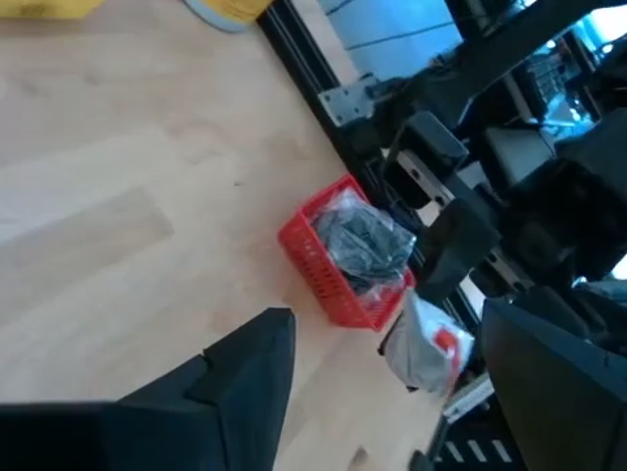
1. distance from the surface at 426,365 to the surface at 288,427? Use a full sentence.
Going straight from the surface at 426,365 to the surface at 288,427 covers 249 mm.
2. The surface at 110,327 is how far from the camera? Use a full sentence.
The distance from the camera to the surface at 110,327 is 318 mm.
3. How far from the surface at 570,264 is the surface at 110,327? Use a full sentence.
The actual distance between the surface at 110,327 and the surface at 570,264 is close to 303 mm.
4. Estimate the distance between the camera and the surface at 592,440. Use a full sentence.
The depth of the surface at 592,440 is 60 mm.
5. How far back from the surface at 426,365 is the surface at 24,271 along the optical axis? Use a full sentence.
Behind the surface at 426,365, at a greater camera distance, sits the surface at 24,271, by 116 mm.
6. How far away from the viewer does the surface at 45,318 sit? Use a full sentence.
Looking through the camera, the surface at 45,318 is about 294 mm away.
